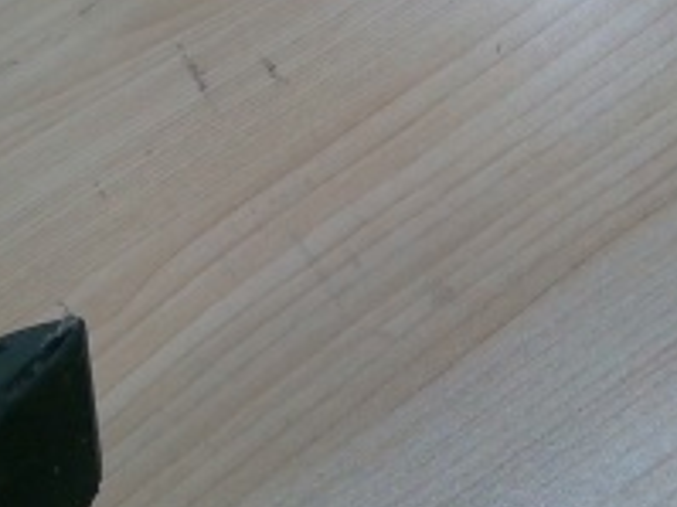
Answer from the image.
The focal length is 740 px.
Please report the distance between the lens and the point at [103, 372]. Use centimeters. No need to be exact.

19

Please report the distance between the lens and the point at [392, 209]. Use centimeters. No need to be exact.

19

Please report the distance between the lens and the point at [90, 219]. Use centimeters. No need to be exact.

22

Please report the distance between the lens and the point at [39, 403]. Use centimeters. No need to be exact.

7

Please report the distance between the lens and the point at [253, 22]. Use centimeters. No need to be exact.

25

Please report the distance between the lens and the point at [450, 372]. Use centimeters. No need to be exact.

16

